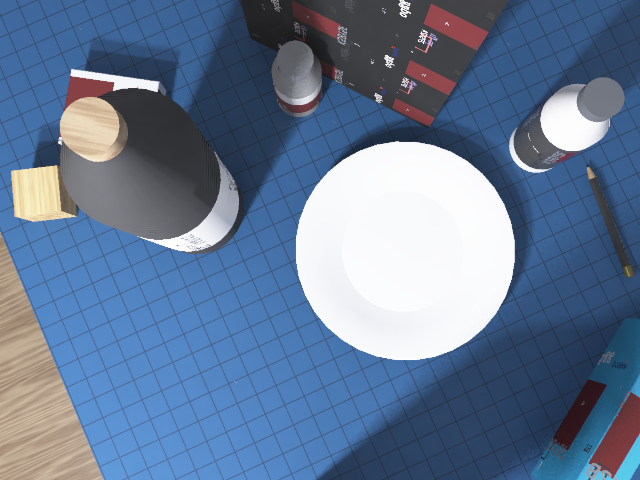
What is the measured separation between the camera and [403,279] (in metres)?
0.65

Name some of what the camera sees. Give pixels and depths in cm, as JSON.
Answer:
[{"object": "pencil", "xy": [610, 224], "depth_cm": 65.4}, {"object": "plate", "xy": [405, 250], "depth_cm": 65.6}]

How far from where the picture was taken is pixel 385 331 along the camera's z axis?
2.102 ft

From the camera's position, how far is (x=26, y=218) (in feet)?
2.10

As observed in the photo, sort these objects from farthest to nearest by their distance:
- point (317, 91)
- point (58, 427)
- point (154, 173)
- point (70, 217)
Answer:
point (58, 427), point (70, 217), point (317, 91), point (154, 173)

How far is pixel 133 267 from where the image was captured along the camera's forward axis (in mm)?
659

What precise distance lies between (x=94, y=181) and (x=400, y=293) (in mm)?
339

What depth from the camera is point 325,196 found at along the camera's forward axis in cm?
64.6

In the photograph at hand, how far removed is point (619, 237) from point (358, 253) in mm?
243

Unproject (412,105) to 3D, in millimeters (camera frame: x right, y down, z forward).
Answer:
(83, -120, 628)

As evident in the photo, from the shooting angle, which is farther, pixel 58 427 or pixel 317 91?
pixel 58 427

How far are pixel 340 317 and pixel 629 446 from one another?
0.847 ft

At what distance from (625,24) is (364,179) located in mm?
297

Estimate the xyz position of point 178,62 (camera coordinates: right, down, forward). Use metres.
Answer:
(-0.136, -0.171, 0.676)

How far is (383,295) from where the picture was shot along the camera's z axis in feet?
2.14

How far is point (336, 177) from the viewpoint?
0.65 m

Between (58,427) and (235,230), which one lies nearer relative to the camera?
(235,230)

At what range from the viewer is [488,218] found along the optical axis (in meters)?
0.65
